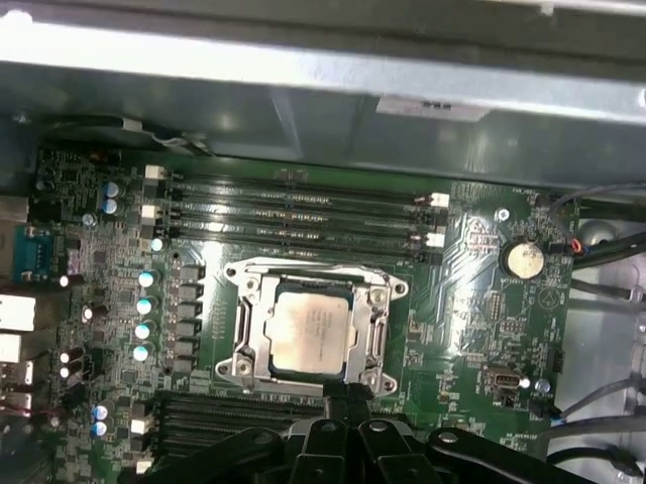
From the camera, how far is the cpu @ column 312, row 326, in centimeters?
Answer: 21.9 cm.
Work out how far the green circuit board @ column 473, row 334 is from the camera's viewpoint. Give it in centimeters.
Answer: 22.8 cm.
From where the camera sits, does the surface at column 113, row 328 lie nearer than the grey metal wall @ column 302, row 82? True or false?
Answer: False.
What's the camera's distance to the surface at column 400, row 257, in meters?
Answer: 0.224 m.
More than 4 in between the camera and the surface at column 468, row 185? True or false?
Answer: True.
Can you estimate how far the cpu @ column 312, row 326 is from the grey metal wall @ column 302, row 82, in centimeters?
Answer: 16.4 cm.
